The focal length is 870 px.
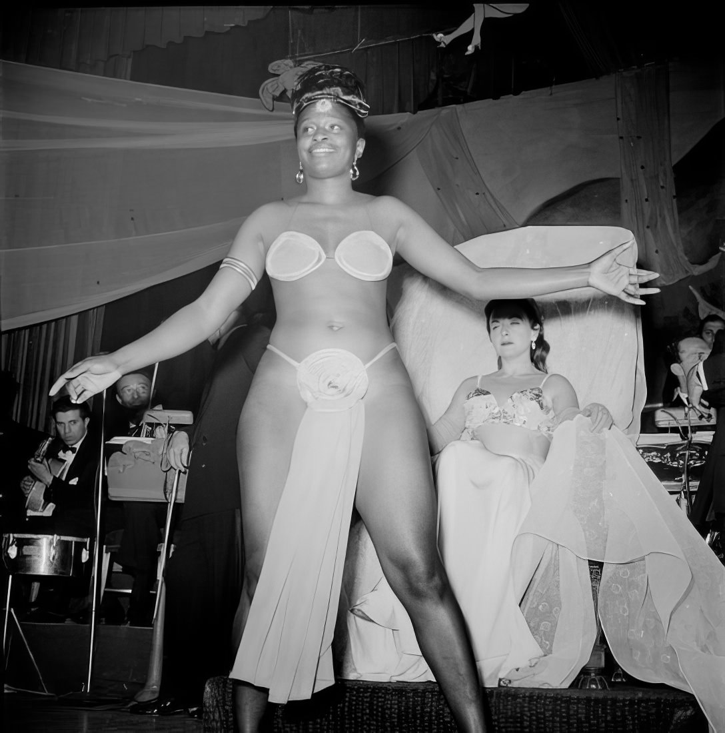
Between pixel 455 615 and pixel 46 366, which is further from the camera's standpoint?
pixel 46 366

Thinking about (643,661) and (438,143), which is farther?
(438,143)

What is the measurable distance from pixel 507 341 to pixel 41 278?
82.3 inches

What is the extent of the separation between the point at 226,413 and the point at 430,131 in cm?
159

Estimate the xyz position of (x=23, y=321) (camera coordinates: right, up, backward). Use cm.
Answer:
(-151, 20, -388)

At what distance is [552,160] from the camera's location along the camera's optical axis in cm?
397

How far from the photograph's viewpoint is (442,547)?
3.37 meters

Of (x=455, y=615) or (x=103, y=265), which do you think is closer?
(x=455, y=615)

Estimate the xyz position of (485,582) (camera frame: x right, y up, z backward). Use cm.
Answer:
(47, -82, -333)

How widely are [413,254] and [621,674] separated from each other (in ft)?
6.04

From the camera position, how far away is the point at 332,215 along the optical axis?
3604 millimetres

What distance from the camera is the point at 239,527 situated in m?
3.53

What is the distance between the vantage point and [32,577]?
363 cm

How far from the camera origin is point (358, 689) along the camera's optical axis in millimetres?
3258

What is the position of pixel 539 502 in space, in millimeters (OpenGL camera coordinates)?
(688, -527, -3389)

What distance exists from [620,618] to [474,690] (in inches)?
26.3

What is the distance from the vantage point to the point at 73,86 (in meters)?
4.08

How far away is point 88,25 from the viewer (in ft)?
13.6

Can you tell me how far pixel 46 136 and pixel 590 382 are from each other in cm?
269

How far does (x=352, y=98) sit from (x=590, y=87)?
46.1 inches

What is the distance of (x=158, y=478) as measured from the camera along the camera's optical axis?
363 centimetres
